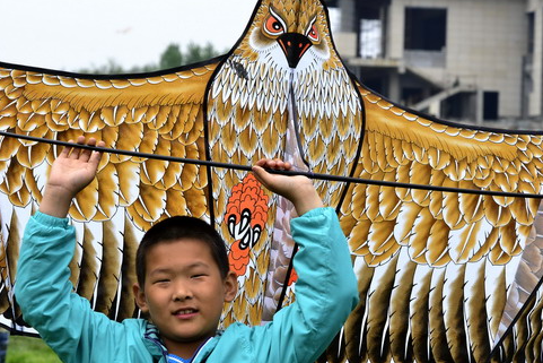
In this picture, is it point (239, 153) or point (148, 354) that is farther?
point (239, 153)

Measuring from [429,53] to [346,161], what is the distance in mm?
45993

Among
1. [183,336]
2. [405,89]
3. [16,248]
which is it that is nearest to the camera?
[183,336]

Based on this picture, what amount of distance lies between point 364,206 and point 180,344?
1.33m

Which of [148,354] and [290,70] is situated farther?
[290,70]

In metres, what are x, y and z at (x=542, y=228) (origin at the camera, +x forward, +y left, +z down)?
(4.17, -0.91, 0.16)

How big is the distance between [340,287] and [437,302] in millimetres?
1342

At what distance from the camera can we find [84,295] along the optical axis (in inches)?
155

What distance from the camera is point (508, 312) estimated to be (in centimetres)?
414

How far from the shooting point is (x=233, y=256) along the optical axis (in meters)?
4.03

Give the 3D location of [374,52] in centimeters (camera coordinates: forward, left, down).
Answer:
(5013, -415, -520)

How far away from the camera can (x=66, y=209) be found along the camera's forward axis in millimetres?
2909

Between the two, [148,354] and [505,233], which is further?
[505,233]

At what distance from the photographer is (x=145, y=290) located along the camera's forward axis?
299cm

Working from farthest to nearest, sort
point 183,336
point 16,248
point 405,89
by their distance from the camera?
point 405,89 > point 16,248 > point 183,336

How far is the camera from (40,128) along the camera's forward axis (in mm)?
3905

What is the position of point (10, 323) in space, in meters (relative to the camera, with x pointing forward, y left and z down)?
(3.87, 0.82, 0.45)

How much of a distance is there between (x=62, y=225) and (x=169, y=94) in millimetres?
1144

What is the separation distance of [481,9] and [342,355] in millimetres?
45517

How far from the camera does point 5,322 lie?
12.7 feet

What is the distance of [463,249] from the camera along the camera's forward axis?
13.7 feet

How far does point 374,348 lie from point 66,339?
1.47 meters

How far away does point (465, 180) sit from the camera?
4151mm
